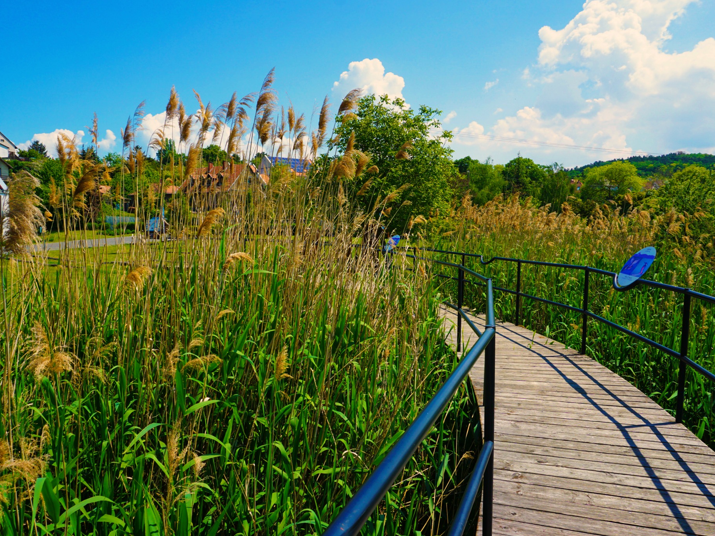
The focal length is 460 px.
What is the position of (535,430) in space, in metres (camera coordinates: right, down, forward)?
(1.27, 1.17, 3.40)

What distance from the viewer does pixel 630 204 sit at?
9.44m

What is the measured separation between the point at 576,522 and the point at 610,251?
21.6 feet

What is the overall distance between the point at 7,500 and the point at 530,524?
2275 mm

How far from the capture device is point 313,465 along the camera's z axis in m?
2.20

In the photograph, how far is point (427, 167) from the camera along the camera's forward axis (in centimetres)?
1423

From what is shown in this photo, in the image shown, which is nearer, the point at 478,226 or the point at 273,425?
the point at 273,425

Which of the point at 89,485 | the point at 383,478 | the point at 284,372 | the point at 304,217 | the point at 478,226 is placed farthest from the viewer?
the point at 478,226

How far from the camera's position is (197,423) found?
208cm

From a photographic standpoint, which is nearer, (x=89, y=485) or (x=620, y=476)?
(x=89, y=485)

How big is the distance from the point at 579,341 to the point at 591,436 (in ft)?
8.45

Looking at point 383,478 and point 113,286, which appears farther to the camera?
point 113,286

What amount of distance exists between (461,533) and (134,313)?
6.84 ft

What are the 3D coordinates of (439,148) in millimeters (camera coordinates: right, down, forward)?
(2533, -3731, 14559)

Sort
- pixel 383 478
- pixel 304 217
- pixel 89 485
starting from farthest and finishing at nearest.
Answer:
pixel 304 217 → pixel 89 485 → pixel 383 478

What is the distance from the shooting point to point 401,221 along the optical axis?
583 inches

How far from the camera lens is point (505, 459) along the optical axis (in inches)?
118

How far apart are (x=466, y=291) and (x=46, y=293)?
259 inches

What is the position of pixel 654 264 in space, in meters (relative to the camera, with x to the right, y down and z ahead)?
(4.27, -0.05, 6.89)

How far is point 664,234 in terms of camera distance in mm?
8056

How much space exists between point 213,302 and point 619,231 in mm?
7926

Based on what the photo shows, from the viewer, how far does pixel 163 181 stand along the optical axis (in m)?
2.78

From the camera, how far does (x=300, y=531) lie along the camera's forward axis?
82.2 inches
